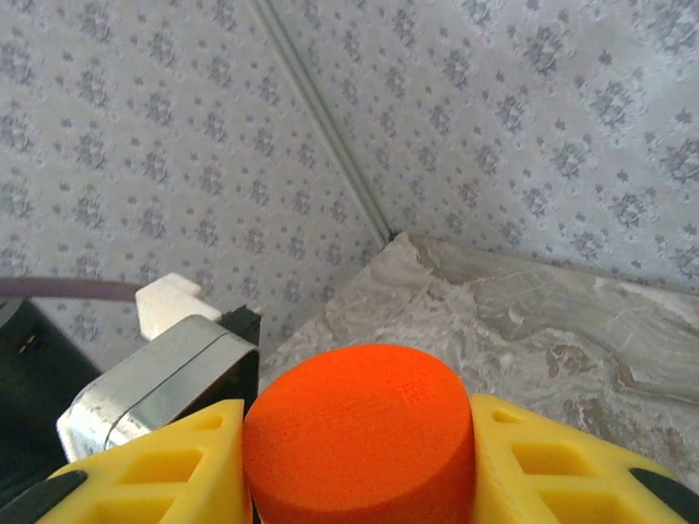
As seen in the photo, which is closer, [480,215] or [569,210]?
[569,210]

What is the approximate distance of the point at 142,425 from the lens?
0.300ft

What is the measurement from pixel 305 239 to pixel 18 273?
0.45 meters

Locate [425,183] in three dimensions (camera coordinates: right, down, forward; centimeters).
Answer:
(12.7, -13.4, 73.0)

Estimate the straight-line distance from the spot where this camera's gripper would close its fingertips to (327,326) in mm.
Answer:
660

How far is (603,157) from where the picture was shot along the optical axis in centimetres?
46.2

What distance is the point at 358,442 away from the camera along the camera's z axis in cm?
7.3

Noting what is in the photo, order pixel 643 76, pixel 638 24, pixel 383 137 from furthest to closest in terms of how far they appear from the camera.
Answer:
pixel 383 137
pixel 643 76
pixel 638 24

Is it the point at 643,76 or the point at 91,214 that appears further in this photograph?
the point at 91,214

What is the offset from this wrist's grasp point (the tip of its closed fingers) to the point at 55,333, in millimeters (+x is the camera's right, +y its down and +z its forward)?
(-114, -8, 68)

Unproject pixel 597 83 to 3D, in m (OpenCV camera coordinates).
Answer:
(0.242, -0.176, 0.415)

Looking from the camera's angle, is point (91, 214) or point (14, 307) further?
point (91, 214)

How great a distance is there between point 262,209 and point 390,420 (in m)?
0.72

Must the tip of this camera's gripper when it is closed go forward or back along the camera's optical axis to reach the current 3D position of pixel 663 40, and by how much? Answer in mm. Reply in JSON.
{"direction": "forward", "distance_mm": 262}

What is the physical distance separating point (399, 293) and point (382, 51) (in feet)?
1.22

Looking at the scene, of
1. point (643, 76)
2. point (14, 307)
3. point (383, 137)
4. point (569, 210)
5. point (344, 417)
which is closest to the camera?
point (344, 417)

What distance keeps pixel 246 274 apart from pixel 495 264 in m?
0.43

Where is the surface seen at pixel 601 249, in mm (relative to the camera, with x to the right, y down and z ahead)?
(323, -17, 547)

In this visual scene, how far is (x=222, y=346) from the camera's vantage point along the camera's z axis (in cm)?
11.2

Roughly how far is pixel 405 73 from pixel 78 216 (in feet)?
1.68

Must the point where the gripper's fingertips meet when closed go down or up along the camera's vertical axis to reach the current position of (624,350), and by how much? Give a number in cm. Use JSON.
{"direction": "down", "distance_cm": 6.2}

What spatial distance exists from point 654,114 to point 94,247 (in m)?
0.72

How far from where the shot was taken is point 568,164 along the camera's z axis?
1.637ft

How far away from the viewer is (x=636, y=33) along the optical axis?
365mm

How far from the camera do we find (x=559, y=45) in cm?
41.7

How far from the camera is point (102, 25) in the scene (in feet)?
1.92

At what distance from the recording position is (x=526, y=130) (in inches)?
20.10
